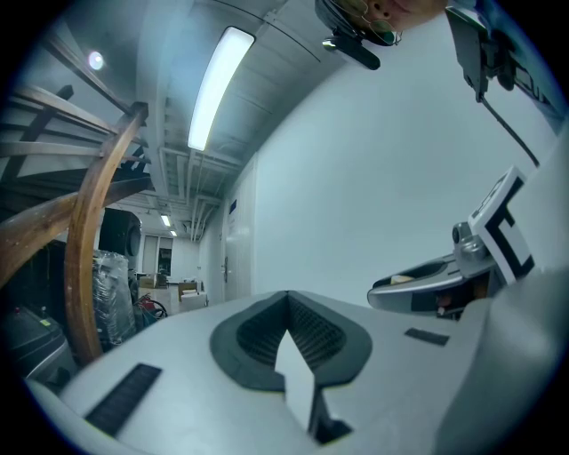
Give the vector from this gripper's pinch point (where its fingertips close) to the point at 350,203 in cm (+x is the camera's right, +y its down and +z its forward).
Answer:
(21.6, -13.5, 32.9)

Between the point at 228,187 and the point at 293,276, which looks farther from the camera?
the point at 228,187

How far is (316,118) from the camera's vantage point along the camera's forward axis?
24.20 inches

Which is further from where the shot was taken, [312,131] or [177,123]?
[177,123]

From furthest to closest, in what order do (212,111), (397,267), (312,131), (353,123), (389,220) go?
1. (212,111)
2. (312,131)
3. (353,123)
4. (389,220)
5. (397,267)

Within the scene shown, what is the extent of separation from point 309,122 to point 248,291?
1253mm

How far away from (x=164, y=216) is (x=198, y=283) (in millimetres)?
2198

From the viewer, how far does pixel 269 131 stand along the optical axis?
3.506ft

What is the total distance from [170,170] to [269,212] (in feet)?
7.308

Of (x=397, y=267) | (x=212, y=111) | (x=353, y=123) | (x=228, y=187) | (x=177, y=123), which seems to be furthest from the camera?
(x=228, y=187)

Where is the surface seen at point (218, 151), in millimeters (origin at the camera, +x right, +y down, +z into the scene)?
(-855, -956, 1460)

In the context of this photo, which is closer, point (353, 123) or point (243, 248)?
point (353, 123)

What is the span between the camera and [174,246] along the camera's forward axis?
3.400m

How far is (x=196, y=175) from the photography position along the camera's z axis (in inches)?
73.54

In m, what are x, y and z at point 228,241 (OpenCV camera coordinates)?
(-0.715, 0.176, 1.600)

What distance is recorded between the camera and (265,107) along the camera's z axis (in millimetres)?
1083

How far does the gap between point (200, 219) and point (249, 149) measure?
7.810ft

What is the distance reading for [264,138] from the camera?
3.739 feet

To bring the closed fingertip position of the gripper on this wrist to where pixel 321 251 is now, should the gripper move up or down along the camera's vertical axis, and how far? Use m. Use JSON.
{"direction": "down", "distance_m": 0.044}

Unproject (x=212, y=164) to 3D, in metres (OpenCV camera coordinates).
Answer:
(-0.961, -0.811, 1.525)

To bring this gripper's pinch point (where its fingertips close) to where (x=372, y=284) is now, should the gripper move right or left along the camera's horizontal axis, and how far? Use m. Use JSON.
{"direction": "right", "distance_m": 0.248}

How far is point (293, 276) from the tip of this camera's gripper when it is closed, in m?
0.537

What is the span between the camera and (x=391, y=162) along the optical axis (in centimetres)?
33.2

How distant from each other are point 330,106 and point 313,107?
0.486ft

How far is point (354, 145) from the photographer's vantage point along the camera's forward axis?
439 millimetres

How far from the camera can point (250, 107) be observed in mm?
1066

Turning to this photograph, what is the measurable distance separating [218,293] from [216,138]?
2250 millimetres
